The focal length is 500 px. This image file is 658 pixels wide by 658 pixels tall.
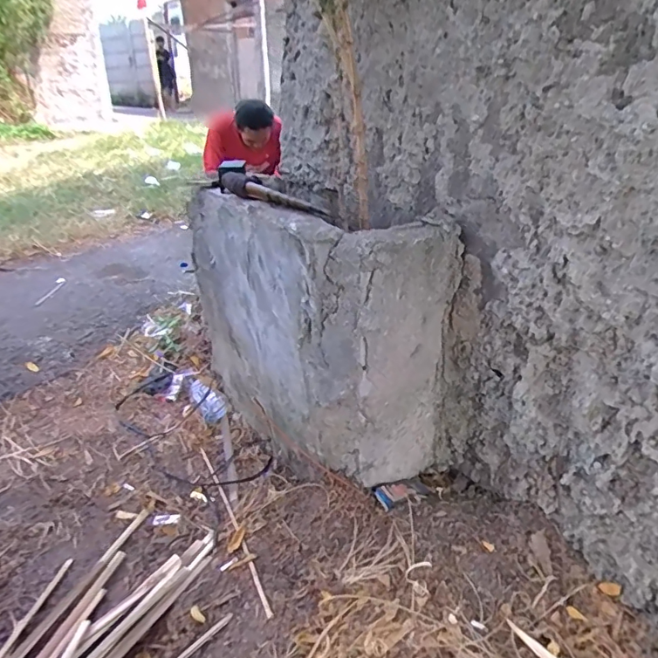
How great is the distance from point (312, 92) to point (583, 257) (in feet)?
2.343

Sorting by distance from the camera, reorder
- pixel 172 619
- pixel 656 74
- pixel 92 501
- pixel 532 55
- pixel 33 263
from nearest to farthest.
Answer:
pixel 656 74
pixel 532 55
pixel 172 619
pixel 92 501
pixel 33 263

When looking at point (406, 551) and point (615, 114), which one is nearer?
point (615, 114)

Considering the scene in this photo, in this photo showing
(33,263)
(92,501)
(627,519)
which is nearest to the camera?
(627,519)

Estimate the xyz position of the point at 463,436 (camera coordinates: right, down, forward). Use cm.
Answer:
(28.2, 22.5, 105.2)

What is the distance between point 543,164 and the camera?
75.0 cm

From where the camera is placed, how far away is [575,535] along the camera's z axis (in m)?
0.884

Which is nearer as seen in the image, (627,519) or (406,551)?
(627,519)

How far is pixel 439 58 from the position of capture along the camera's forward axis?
2.802ft

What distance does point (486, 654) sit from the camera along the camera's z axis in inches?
30.90

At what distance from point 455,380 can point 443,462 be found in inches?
8.42

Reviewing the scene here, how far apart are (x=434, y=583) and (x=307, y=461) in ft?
1.150

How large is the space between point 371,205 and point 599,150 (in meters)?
0.485

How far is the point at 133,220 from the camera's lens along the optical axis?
2709mm

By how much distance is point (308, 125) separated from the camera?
118.9 cm

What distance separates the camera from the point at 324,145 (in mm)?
1161

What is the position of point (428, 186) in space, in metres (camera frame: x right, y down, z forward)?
(0.188, -0.271, 0.955)

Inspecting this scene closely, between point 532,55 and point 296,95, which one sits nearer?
point 532,55

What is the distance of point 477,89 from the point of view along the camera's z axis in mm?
811

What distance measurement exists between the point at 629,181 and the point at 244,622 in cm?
91.5

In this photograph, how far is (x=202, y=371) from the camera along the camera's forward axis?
1.544 metres

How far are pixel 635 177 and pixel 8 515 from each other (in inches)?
53.95

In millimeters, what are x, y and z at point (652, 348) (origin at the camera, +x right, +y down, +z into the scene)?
(442, 27, 687)
